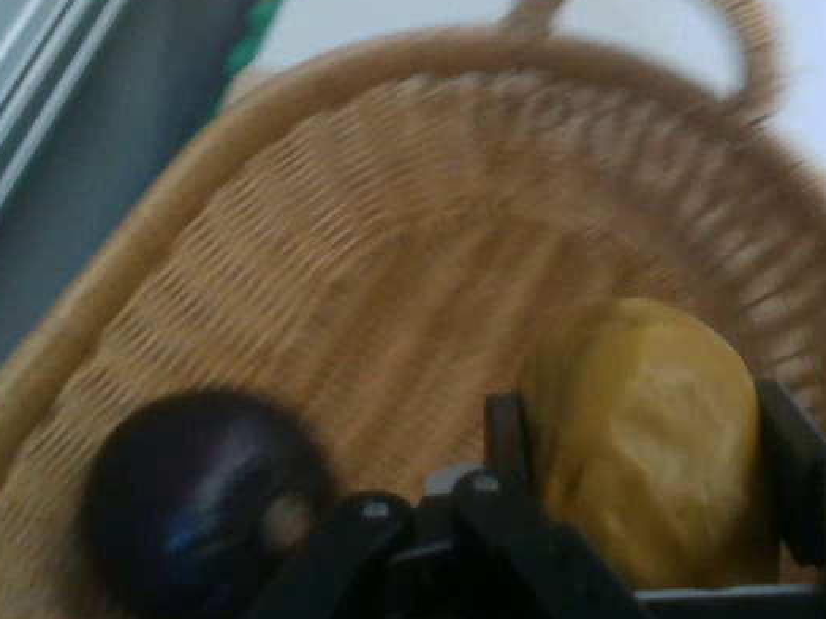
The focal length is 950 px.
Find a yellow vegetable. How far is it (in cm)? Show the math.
Pixel: (641, 399)
Edges: (534, 463), (756, 432)
Size in pixels = √((756 − 534)² + (463 − 432)²) = 224 px
Real size ≈ 3.8 cm
Depth = focal length × real size ÷ size in pixels = 950 × 3.8 ÷ 224 = 16.1 cm
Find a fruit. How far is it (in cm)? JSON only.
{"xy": [204, 486], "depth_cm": 27.8}
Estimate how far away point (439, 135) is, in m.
0.409
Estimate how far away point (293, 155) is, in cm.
38.5
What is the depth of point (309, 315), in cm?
38.9
